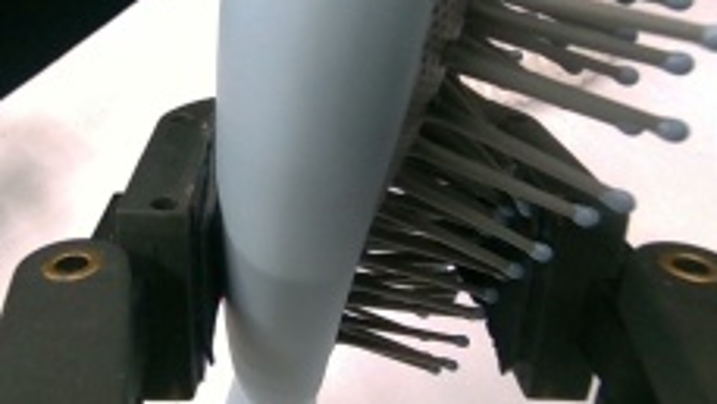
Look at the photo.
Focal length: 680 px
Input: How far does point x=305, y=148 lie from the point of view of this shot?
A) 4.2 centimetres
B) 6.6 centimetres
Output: B)
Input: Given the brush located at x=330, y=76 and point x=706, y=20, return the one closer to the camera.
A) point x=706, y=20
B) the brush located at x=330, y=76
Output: B)
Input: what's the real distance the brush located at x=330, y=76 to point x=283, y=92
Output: 0.5 centimetres
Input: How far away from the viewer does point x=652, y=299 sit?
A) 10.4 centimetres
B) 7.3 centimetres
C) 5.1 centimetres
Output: B)
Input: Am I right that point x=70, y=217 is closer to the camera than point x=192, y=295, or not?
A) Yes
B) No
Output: B)
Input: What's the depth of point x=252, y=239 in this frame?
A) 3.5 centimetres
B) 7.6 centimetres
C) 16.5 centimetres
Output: B)
